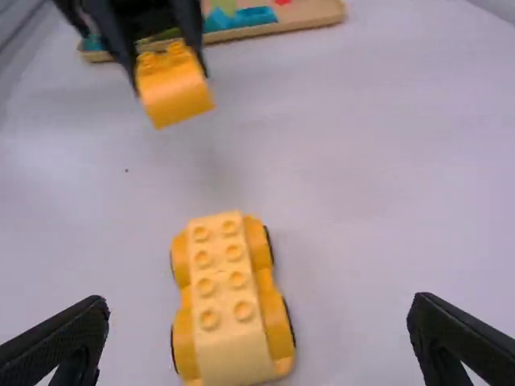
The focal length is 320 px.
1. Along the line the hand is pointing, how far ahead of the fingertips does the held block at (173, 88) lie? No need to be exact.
9 cm from the fingertips.
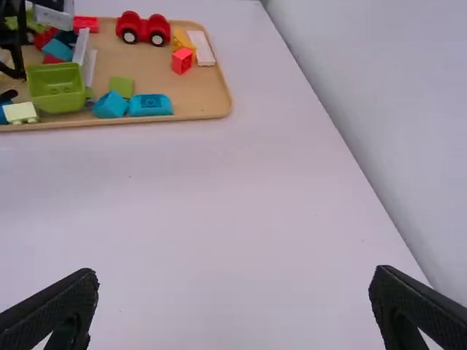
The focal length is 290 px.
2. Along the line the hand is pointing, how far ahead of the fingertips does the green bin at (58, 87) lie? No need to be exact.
35 cm from the fingertips.
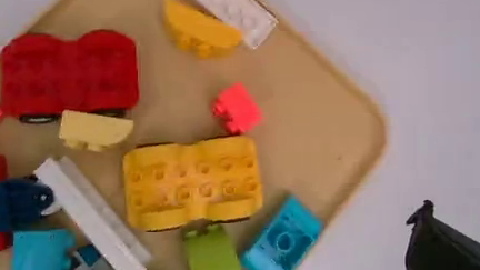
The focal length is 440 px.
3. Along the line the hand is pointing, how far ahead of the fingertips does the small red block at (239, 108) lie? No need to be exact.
20 cm from the fingertips.
